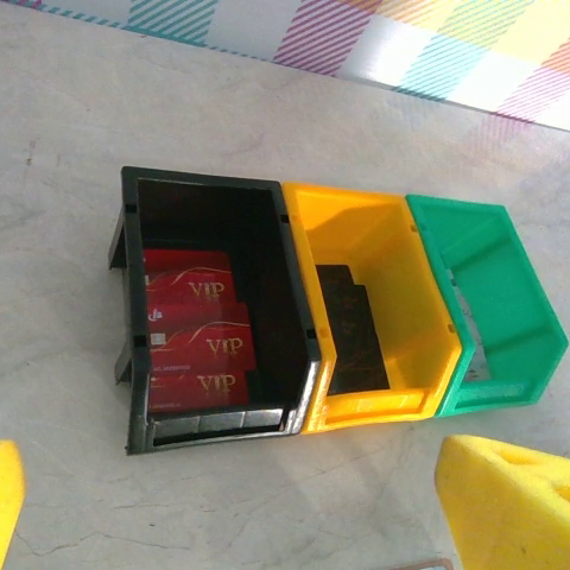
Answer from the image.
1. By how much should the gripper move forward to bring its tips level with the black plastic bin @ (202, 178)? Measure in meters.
0.27 meters
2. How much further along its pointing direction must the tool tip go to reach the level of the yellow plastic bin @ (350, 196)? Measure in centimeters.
30 centimeters
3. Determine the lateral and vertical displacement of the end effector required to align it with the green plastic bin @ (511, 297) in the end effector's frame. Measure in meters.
right 0.27 meters / down 0.12 meters
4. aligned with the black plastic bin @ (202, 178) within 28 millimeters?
yes
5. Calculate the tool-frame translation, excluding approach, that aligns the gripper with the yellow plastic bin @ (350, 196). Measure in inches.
right 4 inches / down 1 inch
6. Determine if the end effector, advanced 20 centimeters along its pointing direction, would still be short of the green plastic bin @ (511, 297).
yes
